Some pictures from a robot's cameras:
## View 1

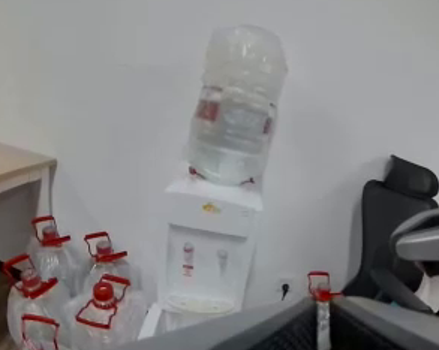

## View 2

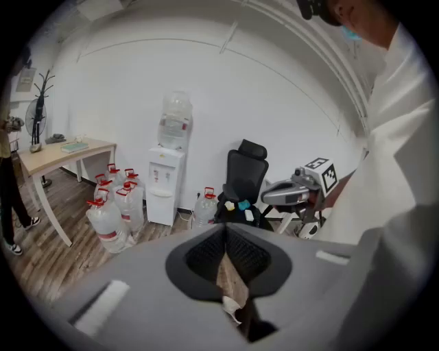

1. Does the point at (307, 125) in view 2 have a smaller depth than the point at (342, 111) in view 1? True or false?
False
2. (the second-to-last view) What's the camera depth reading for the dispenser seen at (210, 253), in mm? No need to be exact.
739 millimeters
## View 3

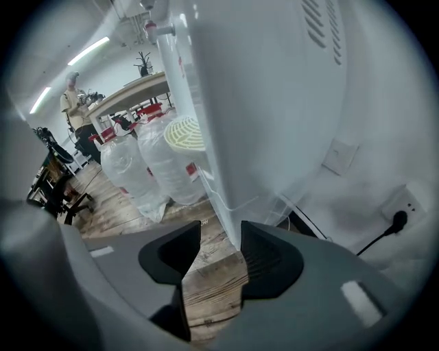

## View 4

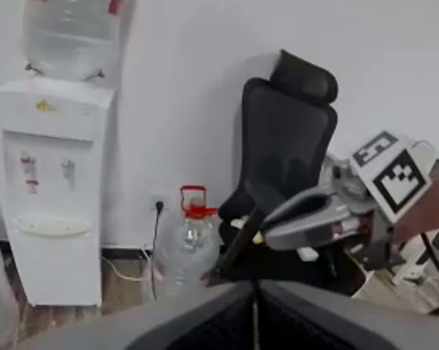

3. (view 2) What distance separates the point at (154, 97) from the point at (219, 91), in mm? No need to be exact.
681 millimeters
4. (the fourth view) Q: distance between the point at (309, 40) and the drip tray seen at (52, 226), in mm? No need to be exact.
1163 millimeters
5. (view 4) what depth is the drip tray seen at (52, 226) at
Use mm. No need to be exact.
673 millimeters
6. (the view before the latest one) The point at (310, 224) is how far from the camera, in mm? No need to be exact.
295 millimeters
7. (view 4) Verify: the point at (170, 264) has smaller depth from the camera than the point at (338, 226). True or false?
False
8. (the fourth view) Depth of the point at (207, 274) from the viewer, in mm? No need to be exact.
933 millimeters
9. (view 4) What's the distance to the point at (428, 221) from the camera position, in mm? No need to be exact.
226 millimeters
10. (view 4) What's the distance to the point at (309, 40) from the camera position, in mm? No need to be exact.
900 millimeters
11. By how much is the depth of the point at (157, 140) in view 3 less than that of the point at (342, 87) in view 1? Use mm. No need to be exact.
501 millimeters
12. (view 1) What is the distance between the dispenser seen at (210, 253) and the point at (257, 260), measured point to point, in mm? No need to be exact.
361 millimeters
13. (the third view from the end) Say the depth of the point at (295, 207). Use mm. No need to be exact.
227 millimeters
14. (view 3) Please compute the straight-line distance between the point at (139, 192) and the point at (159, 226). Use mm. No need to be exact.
215 millimeters
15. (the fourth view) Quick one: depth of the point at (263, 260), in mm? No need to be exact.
822 millimeters
